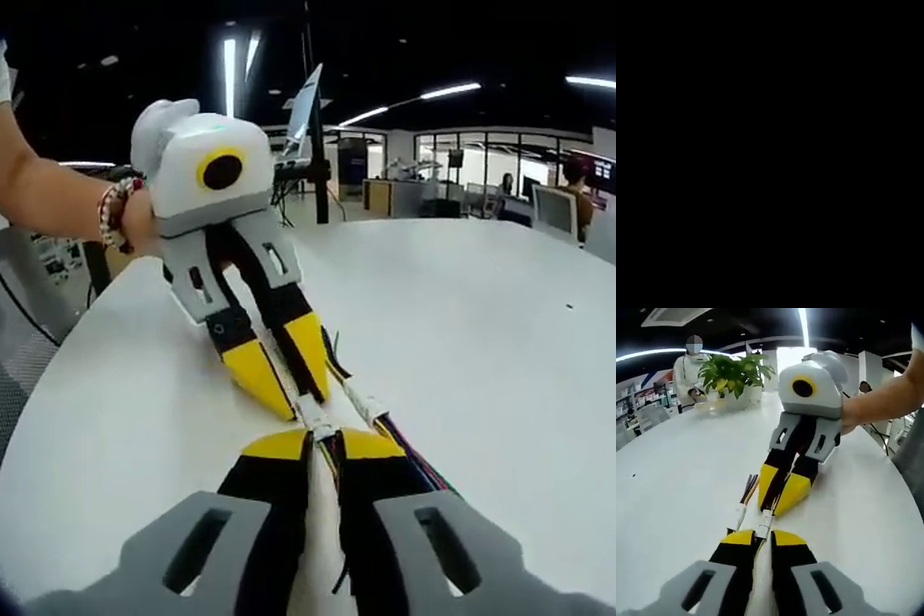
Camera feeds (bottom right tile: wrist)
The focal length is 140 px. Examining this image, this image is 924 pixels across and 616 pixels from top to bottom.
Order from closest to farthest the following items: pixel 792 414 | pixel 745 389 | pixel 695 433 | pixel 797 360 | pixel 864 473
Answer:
1. pixel 792 414
2. pixel 864 473
3. pixel 695 433
4. pixel 745 389
5. pixel 797 360

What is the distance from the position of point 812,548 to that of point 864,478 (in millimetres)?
152

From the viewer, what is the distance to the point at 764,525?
0.406ft

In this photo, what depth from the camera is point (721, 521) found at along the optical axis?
13.5 cm

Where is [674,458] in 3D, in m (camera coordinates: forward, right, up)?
(0.261, -0.226, 0.011)

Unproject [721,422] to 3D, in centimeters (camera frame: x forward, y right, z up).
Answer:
(46.2, -17.7, 14.7)

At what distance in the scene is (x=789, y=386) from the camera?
135mm

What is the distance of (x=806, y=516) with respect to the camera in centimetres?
13.9

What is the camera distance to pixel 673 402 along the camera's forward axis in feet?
10.875

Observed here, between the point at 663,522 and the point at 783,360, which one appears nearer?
the point at 663,522

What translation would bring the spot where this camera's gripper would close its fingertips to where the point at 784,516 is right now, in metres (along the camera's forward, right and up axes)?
(0.019, 0.024, -0.004)

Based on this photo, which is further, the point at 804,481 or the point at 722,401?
the point at 722,401

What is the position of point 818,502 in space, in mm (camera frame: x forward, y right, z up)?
(155, 60, -49)

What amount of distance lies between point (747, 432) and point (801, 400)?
0.230 metres

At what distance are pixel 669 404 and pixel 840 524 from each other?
15.276 feet

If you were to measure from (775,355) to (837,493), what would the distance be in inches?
242.62

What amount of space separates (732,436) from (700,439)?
98 millimetres

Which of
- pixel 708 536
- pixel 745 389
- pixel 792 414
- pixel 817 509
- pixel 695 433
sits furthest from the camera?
pixel 745 389

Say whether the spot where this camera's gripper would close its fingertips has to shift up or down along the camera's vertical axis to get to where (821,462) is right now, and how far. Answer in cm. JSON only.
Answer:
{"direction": "up", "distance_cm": 5.5}

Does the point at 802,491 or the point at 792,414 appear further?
the point at 792,414

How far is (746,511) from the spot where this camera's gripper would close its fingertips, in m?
0.032

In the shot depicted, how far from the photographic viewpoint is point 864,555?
0.286ft

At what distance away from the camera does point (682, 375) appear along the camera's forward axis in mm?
921

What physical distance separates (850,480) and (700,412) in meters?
0.860

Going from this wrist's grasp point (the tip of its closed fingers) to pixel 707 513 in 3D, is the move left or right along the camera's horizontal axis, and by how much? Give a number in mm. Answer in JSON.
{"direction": "left", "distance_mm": 68}

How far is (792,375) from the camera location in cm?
12.6

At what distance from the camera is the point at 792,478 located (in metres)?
0.137
